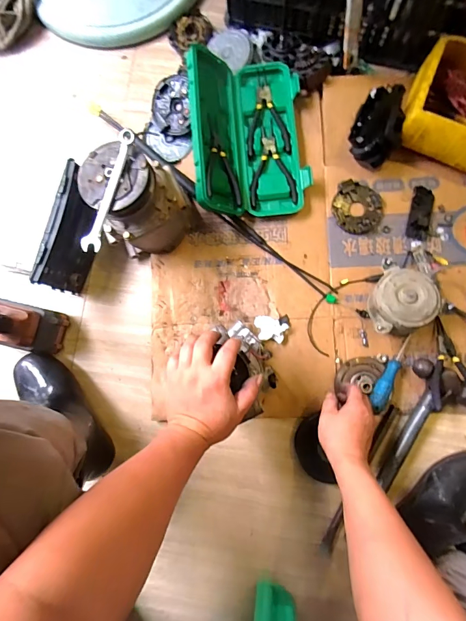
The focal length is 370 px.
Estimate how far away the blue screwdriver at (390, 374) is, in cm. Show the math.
Edges: (408, 335), (375, 414)
Physical span parallel to the image plane ≈ 14.4 cm
Span in pixels = √((408 − 375)² + (414 − 335)²) = 86 px
Distance = focal length × physical span ÷ span in pixels = 370 × 14.4 ÷ 86 = 62.0 cm
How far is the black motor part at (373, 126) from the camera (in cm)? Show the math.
Edges: (394, 84), (372, 169)
Physical span parallel to the image plane ≈ 15.4 cm
Span in pixels = √((394 − 372)² + (169 − 84)²) = 88 px
Distance = focal length × physical span ÷ span in pixels = 370 × 15.4 ÷ 88 = 64.8 cm
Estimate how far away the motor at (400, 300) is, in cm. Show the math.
Edges: (367, 301), (442, 301)
Physical span parallel to the image plane ≈ 12.5 cm
Span in pixels = 442 − 367 = 75 px
Distance = focal length × physical span ÷ span in pixels = 370 × 12.5 ÷ 75 = 61.7 cm
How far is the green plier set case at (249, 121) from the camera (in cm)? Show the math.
Edges: (256, 63), (256, 217)
Physical span parallel to the image plane ≈ 28.0 cm
Span in pixels = 217 − 63 = 154 px
Distance = focal length × physical span ÷ span in pixels = 370 × 28.0 ÷ 154 = 67.3 cm
